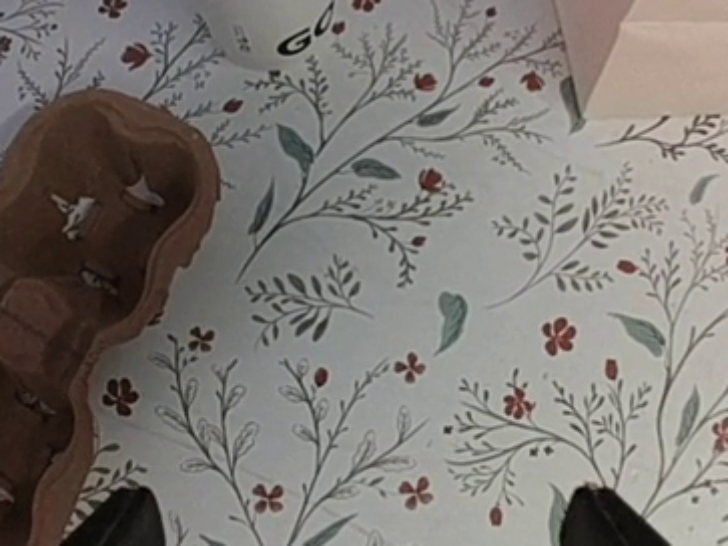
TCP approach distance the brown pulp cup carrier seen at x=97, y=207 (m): 0.21
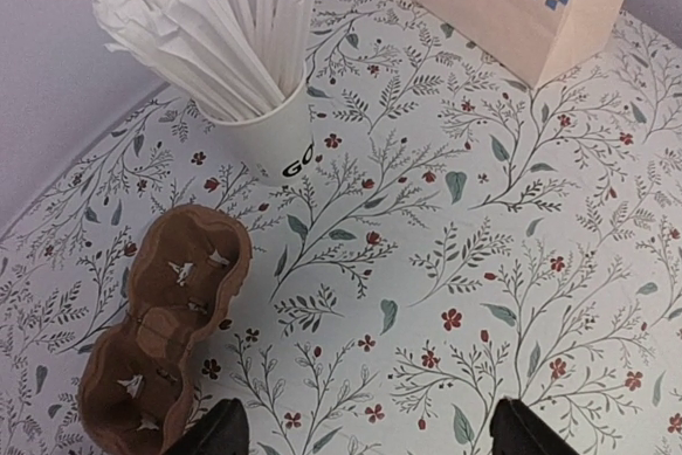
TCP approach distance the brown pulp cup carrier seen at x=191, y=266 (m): 0.22
